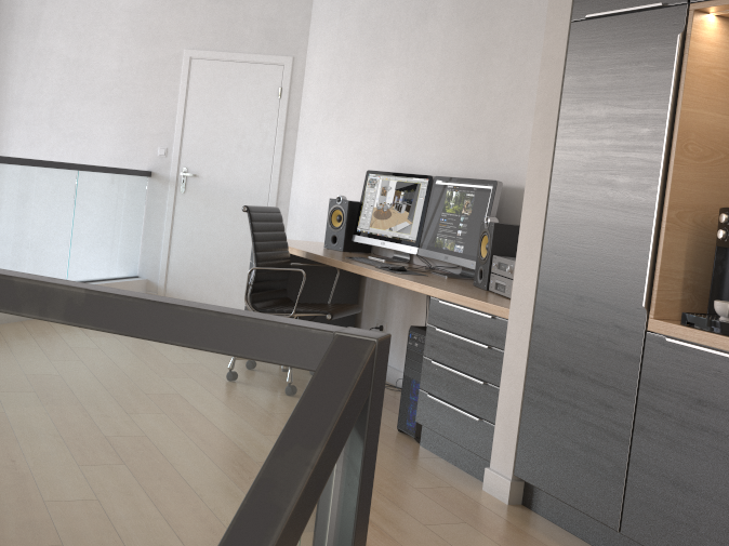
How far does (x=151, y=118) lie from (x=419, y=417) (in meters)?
4.42

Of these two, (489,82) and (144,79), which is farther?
(144,79)

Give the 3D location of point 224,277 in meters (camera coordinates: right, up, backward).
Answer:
(-1.14, -0.03, -7.77)

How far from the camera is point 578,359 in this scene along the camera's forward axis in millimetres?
3541

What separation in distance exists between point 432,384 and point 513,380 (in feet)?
2.03

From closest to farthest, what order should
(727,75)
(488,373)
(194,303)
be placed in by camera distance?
1. (194,303)
2. (727,75)
3. (488,373)

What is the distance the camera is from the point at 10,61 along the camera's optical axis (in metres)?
8.31

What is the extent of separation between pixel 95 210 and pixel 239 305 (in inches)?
53.8

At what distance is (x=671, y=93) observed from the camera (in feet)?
10.4

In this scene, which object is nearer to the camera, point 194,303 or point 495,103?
point 194,303

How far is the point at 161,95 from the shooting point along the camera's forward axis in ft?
25.8

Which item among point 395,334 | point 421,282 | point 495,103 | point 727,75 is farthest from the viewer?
point 395,334

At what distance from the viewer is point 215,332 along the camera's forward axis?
1.15 m

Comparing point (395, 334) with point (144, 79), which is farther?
point (144, 79)

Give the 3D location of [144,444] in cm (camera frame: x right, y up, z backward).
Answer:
(-28, -22, -121)

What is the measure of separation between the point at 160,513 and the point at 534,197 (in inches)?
112

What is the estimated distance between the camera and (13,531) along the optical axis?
1.28 meters

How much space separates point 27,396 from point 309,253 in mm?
4458

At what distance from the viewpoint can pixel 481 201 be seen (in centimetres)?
492

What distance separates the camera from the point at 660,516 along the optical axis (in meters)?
3.15

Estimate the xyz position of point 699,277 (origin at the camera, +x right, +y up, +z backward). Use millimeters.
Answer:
(1133, -13, -3295)

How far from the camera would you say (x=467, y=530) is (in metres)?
3.49

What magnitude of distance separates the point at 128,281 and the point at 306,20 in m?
2.54
